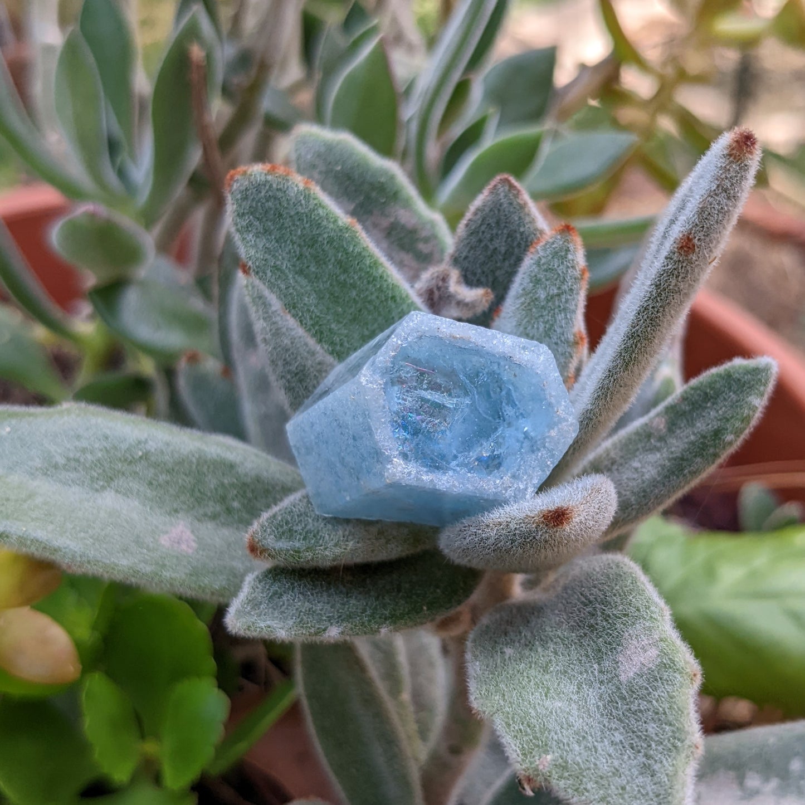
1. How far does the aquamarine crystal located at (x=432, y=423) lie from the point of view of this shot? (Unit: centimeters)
Approx. 10.2 cm
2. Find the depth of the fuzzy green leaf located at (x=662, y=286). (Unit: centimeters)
Approx. 10.0 cm
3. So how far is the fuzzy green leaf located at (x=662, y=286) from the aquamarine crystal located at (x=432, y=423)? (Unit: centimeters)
Approx. 2.3 cm
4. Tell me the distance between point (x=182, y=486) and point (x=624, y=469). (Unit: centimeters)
Approx. 4.5 cm
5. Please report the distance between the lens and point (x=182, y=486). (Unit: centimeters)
Approx. 11.8 cm
